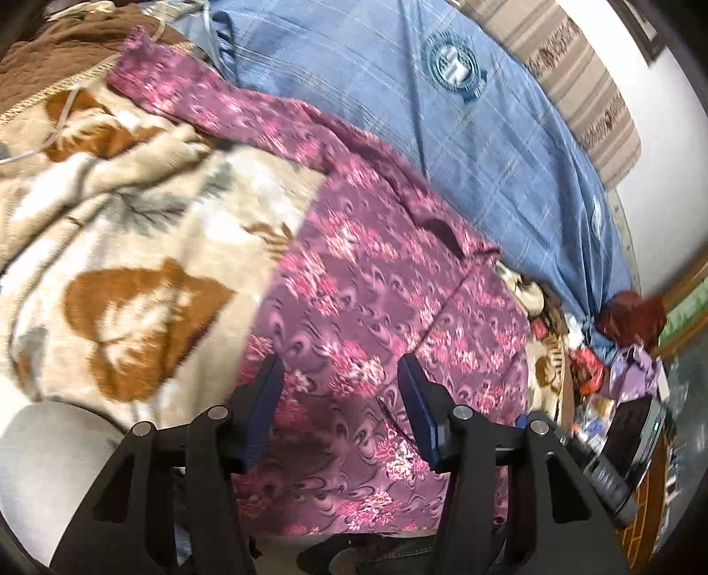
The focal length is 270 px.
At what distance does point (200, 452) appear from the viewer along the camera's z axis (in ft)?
0.197

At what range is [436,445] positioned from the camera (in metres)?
0.074

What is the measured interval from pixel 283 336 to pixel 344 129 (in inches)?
13.50

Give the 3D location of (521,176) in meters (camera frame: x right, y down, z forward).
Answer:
(0.397, -0.258, 0.474)

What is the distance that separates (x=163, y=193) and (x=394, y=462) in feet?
1.156

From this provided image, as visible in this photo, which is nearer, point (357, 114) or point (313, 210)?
point (313, 210)

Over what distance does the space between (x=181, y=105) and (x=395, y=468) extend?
478 millimetres

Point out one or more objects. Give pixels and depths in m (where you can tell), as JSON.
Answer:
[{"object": "purple floral shirt", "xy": [380, 283], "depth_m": 0.308}, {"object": "beige leaf-print blanket", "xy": [132, 283], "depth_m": 0.179}, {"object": "round crest", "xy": [453, 65]}, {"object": "blue plaid cover", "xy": [486, 132], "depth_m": 0.428}]

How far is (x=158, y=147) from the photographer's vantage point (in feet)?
0.712

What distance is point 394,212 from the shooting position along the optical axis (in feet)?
1.341

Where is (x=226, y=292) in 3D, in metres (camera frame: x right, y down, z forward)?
(-0.106, 0.001, 0.229)

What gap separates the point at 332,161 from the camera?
0.374 metres

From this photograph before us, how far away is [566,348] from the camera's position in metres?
0.589

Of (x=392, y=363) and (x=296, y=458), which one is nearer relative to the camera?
(x=296, y=458)

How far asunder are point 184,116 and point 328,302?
291 mm

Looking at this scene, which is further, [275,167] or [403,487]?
[275,167]

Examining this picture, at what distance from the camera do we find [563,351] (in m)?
0.560

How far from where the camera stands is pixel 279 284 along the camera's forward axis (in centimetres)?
24.1
